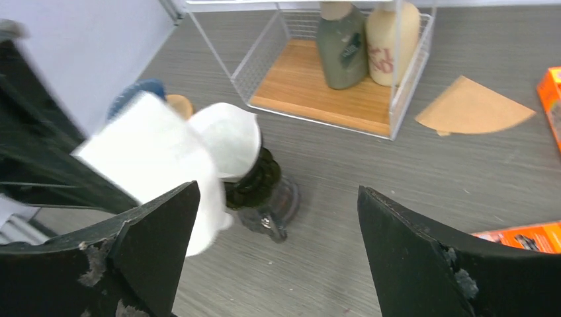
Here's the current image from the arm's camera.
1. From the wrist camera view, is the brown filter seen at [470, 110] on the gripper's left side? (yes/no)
No
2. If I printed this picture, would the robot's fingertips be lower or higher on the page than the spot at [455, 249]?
Higher
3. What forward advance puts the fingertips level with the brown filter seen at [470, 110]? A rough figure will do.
26 cm
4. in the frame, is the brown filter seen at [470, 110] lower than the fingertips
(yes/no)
No
